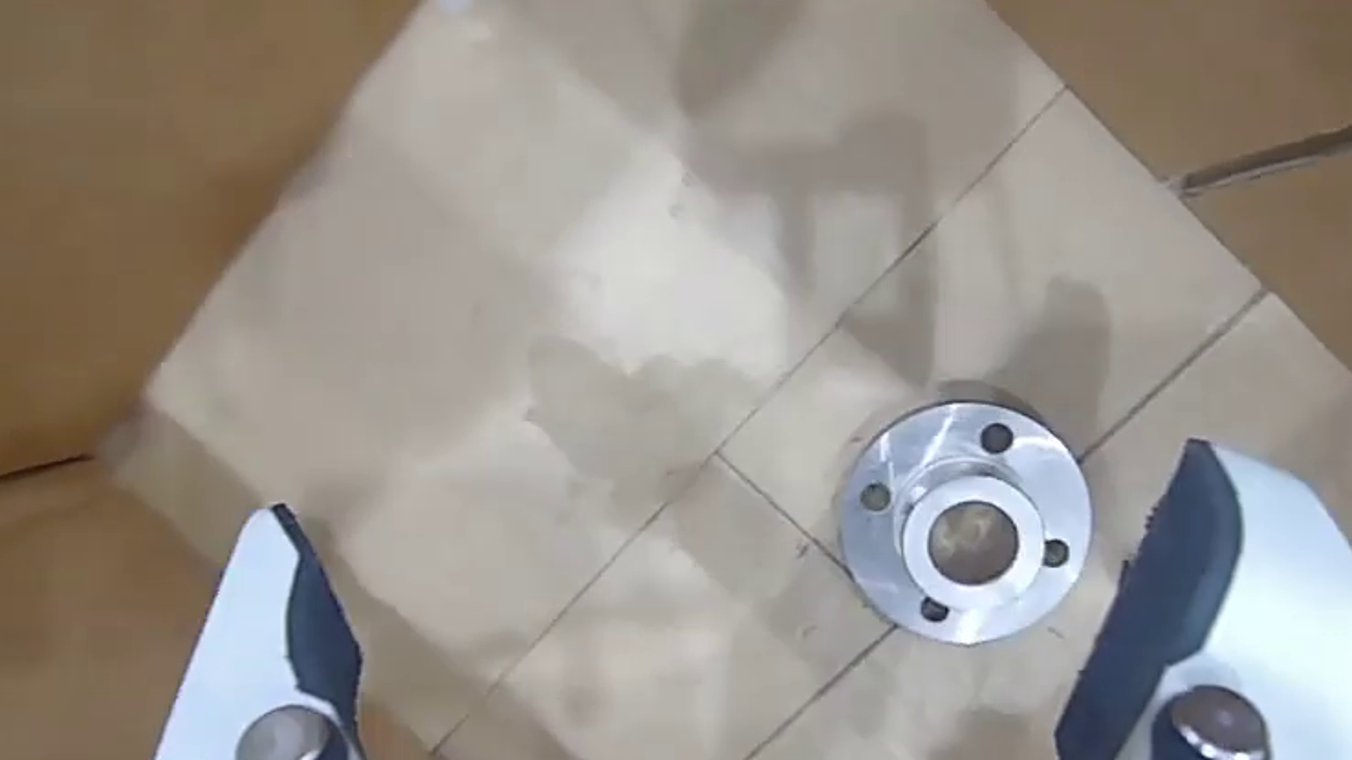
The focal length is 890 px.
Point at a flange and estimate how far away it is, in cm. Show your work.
Location: (966, 511)
Edges: (878, 608), (1052, 435)
Apparent span = √((1052 − 878)² + (608 − 435)²) = 245 px
True span ≈ 5.7 cm
Distance = focal length × true span ÷ apparent span = 890 × 5.7 ÷ 245 = 20.7 cm
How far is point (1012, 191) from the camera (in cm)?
19.4
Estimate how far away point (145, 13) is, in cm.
12.6
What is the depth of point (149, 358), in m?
0.20
